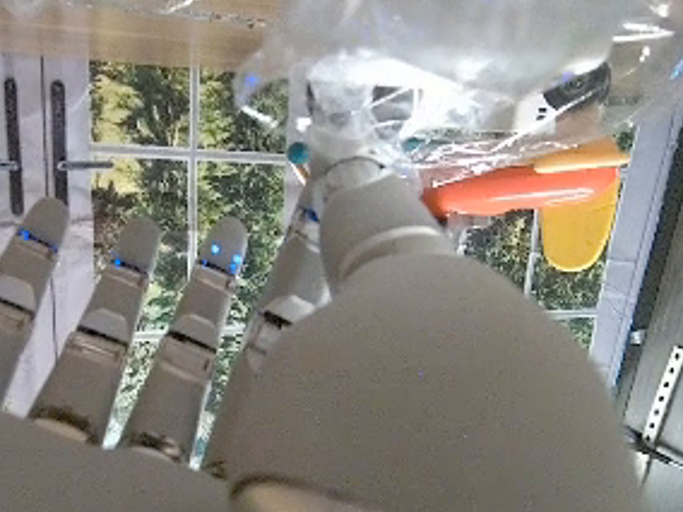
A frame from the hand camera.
(1) For this image, determine the depth of the spot at <131, 138>.
Solution: Around 572 mm.
(2) For this image, determine the depth of the spot at <419, 15>.
Solution: Around 110 mm.
(3) For this image, determine the depth of the spot at <8, 73>.
Solution: Around 504 mm.
(4) For this image, determine the depth of the spot at <27, 188>.
Solution: Around 523 mm.
(5) For this image, determine the depth of the spot at <585, 258>.
Solution: Around 475 mm.
(6) For this image, determine the depth of the spot at <263, 275>.
Solution: Around 673 mm.
